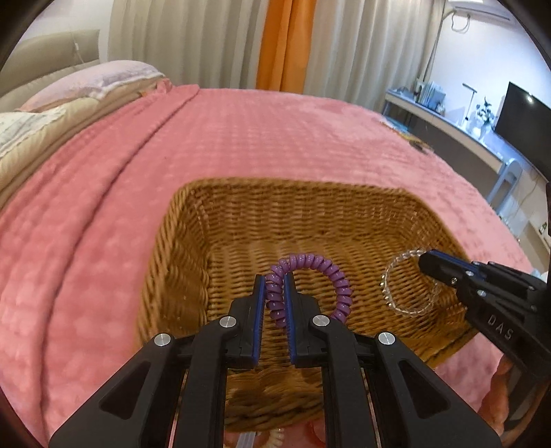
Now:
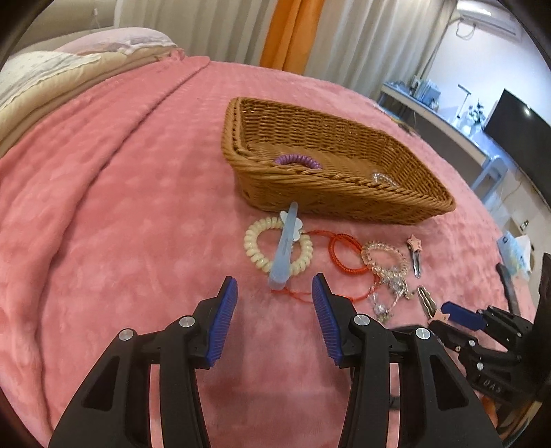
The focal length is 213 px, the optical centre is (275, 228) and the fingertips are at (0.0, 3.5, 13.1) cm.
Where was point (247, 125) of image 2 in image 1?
[206, 222]
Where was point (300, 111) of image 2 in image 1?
[281, 189]
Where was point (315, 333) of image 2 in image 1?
out of view
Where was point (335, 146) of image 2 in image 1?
[336, 229]
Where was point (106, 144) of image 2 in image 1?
[56, 259]
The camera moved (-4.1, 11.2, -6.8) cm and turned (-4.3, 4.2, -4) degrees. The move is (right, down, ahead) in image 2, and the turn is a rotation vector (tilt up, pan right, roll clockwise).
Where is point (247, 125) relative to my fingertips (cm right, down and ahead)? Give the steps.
In image 1: (206, 222)
Lens distortion: too large to triangulate
Depth by eye: about 25.8 cm
Right of the camera: about -3.7 cm
Down from the camera: about -13.7 cm
Offset = (right, down, depth) - fingertips = (-3.7, -13.7, 25.8) - (0.0, 3.5, 13.1) = (-3.7, -17.2, 12.7) cm
If I closed now, would that point be between the fingertips? no
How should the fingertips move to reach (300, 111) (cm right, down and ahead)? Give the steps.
In image 1: (281, 189)
Lens distortion: too large to triangulate
Depth by eye: about 26.5 cm
Right of the camera: about 3.5 cm
Down from the camera: about -16.3 cm
Offset = (right, down, depth) - fingertips = (3.5, -16.3, 26.5) - (0.0, 3.5, 13.1) = (3.5, -19.8, 13.4) cm
If I closed now, would that point be between the fingertips? no
